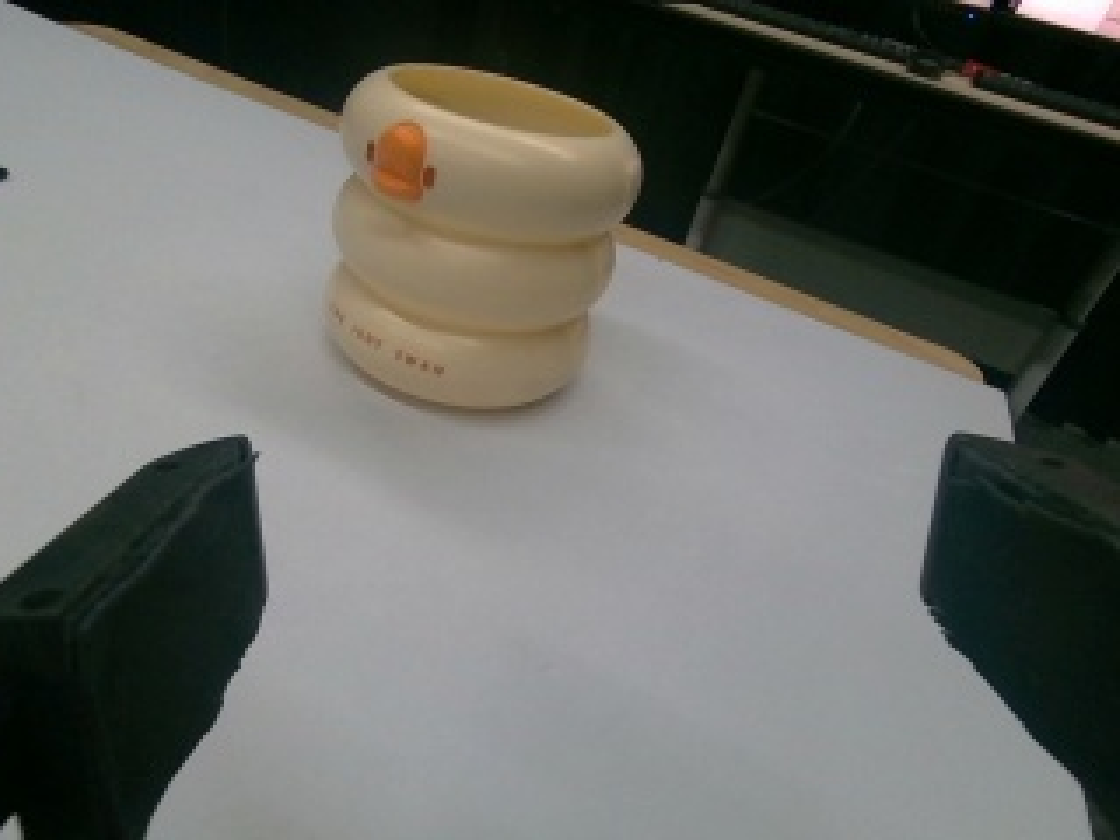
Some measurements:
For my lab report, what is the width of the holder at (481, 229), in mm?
99 millimeters
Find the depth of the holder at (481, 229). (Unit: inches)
9.2 inches
